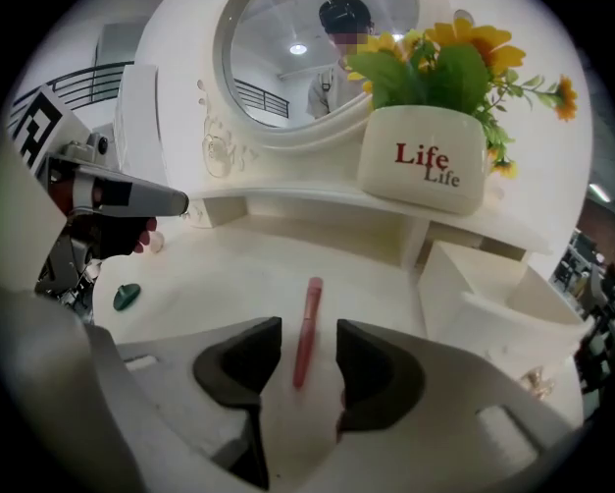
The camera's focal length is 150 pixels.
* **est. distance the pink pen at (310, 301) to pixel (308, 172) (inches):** 8.9
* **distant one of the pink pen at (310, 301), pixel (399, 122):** pink pen at (310, 301)
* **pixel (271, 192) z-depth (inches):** 7.2
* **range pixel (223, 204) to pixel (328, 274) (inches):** 12.1
